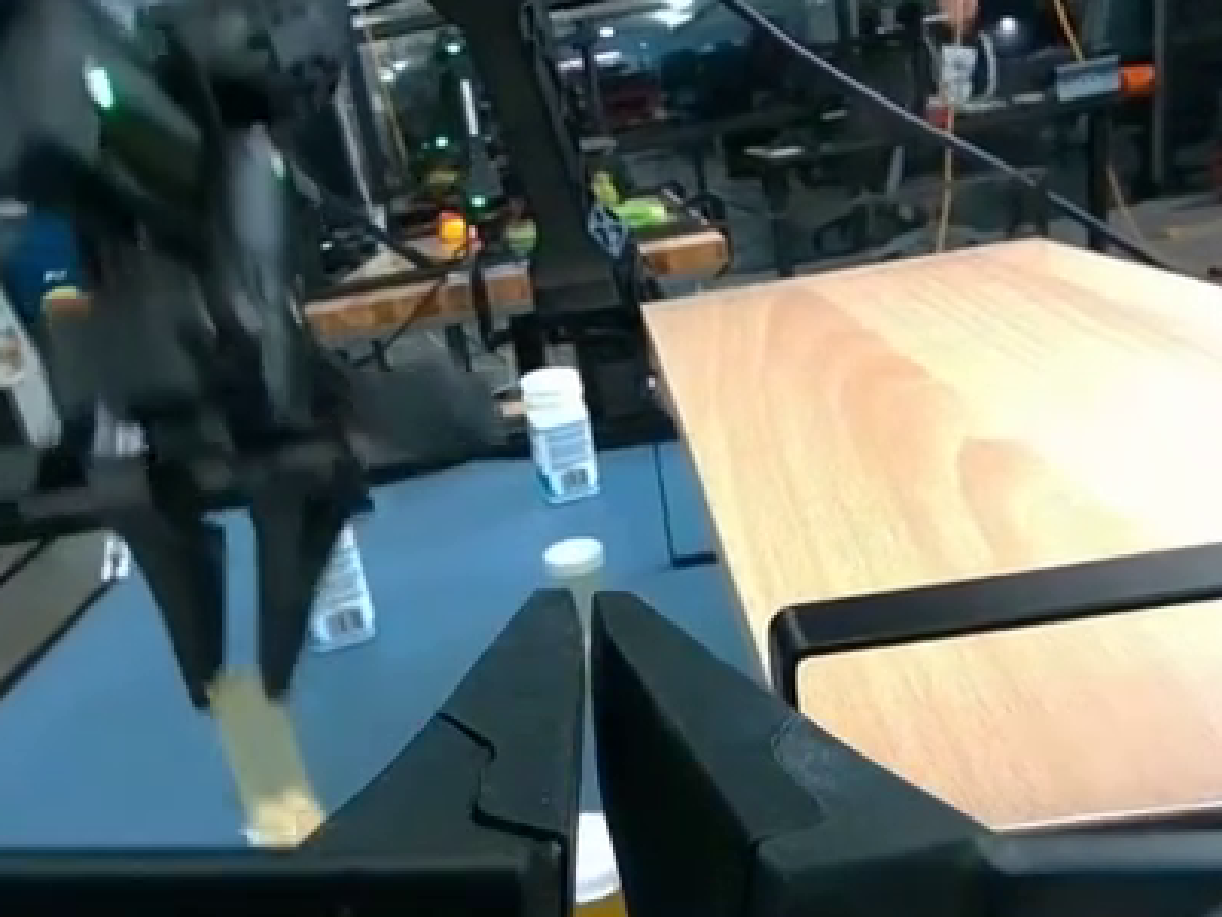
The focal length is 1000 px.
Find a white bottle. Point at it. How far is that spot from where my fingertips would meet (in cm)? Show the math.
Where the fingertips would meet: pixel (604, 639), depth ≈ 10.9 cm
White bottle: pixel (553, 385), depth ≈ 64.7 cm
Ahead = object depth - fingertip depth = 64.7 - 10.9 = 53.8 cm
Right of the fingertips ≈ 1.9 cm
Down from the fingertips ≈ -7.4 cm
Straight-line distance = √(ahead² + right² + down²) = √(53.8² + 1.9² + (-7.4)²) = 54.3 cm
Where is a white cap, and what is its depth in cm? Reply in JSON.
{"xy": [571, 559], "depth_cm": 44.0}
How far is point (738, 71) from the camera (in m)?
3.911
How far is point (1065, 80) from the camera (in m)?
3.736
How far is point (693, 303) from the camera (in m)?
0.478
